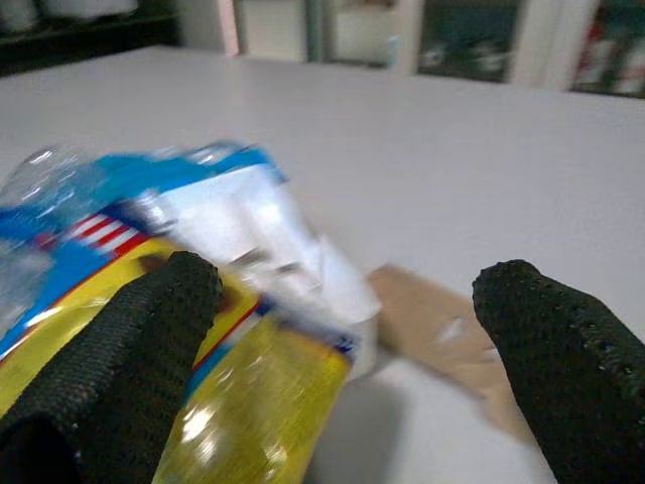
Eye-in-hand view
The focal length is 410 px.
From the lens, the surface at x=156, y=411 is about 6.9 centimetres away.
